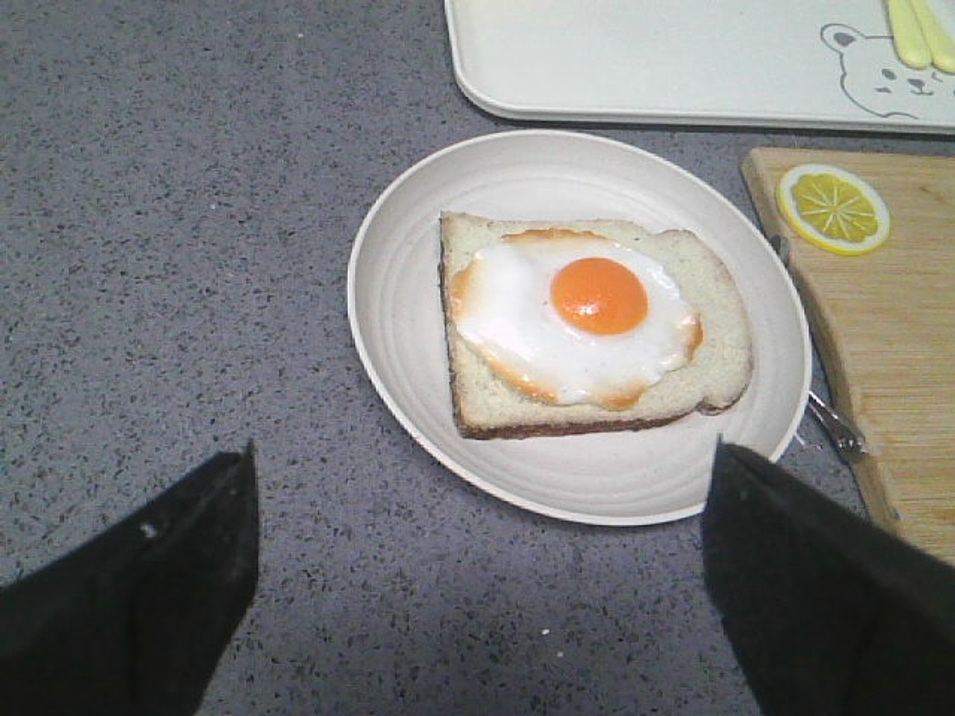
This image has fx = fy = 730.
Nudging the plate at [648, 476] so it sits further from the image's vertical centre line means moving it which way, left or right?
A. left
B. right
-> B
If I flick the white tray at [757, 63] sideways toward whichever left-or-right border of the image is farthest, does it go right or left?
A. right
B. left
-> B
